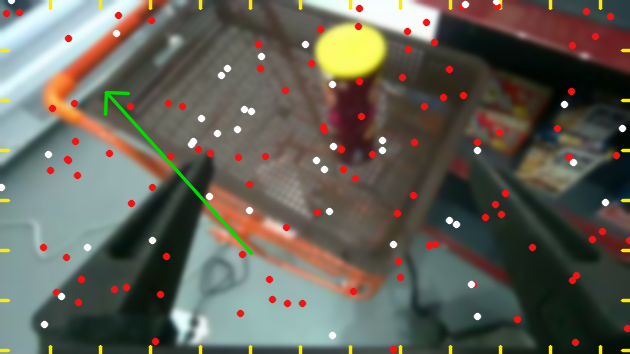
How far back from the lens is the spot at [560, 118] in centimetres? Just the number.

70.6

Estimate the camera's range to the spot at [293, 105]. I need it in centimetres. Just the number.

59.7

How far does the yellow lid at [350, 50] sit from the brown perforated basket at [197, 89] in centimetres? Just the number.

39.4

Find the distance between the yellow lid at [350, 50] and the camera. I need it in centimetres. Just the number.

34.4

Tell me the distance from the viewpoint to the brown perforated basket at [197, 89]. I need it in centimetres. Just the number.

63.0

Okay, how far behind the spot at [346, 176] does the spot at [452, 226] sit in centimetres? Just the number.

53.1

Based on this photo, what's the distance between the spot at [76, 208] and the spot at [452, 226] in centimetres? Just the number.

151.9

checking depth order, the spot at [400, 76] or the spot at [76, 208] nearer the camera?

spot at [400, 76]

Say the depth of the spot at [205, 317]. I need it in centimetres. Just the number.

119.3

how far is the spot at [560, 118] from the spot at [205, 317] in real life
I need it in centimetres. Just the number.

124.3

